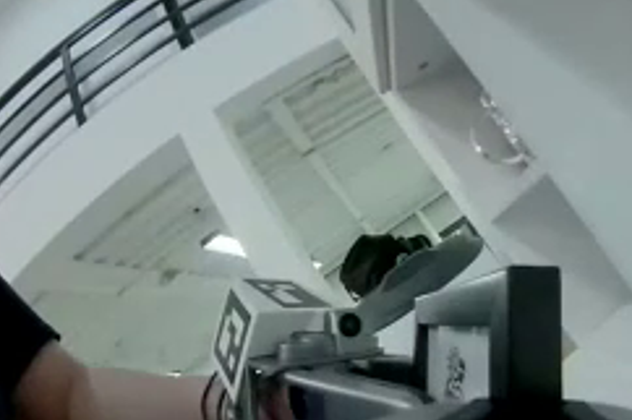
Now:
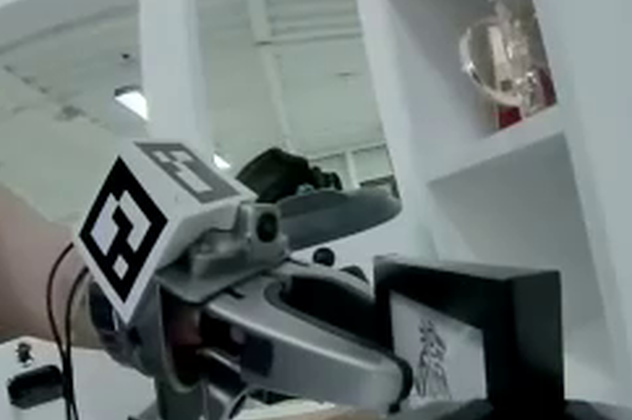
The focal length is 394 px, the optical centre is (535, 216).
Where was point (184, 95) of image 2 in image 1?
[268, 222]
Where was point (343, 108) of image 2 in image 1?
[397, 174]
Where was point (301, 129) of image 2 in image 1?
[370, 207]
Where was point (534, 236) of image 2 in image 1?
[582, 227]
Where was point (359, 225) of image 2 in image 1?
[452, 272]
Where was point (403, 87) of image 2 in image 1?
[446, 162]
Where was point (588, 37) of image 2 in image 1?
[536, 113]
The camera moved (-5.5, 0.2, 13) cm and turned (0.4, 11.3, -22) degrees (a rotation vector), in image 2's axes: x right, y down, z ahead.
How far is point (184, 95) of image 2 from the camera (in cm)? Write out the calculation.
Same point in image 1: (268, 222)
Lens distortion: too large to triangulate
Depth ≈ 127.2 cm
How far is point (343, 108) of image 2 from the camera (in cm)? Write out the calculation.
Same point in image 1: (397, 174)
Lens distortion: too large to triangulate
Depth ≈ 377.5 cm
